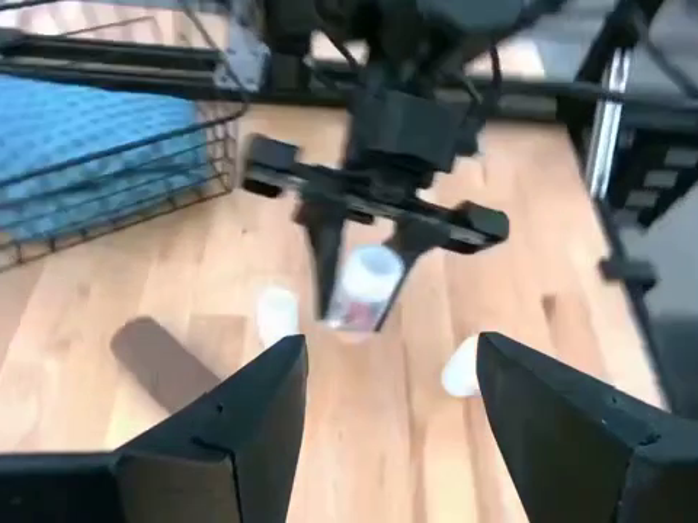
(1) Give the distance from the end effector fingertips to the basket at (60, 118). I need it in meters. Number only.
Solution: 0.420
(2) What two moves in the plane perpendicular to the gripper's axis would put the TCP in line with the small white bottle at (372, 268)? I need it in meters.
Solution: 0.002 to the right and 0.033 down
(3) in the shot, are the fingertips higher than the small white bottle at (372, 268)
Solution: no
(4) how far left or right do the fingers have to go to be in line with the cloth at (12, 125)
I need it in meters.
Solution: 0.289 to the left
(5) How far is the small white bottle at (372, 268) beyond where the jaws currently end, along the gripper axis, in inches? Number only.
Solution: 5.7
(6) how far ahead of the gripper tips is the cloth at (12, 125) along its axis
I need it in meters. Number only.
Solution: 0.302
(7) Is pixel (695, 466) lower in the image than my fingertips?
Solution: yes
